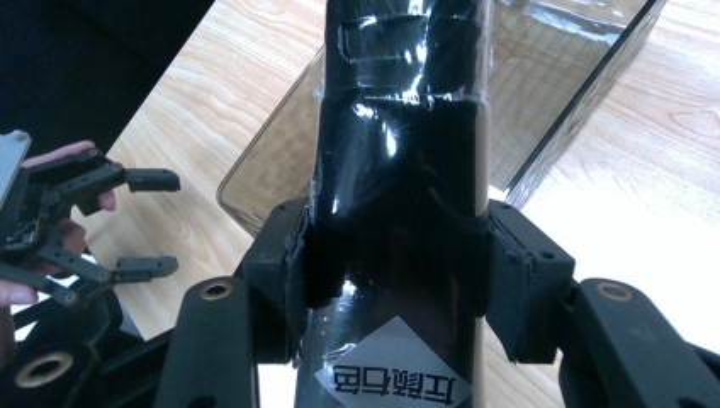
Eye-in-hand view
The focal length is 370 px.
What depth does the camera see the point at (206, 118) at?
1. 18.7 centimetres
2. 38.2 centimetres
2. 38.2 centimetres
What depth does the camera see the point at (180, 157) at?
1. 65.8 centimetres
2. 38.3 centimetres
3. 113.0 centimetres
2. 38.3 centimetres
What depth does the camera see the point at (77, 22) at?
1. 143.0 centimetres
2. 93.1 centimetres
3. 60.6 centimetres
2. 93.1 centimetres
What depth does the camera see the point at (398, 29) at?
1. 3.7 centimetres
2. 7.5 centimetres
2. 7.5 centimetres
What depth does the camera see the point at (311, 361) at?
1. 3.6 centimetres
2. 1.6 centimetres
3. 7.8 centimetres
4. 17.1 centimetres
3. 7.8 centimetres
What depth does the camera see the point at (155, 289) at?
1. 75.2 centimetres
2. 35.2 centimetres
2. 35.2 centimetres
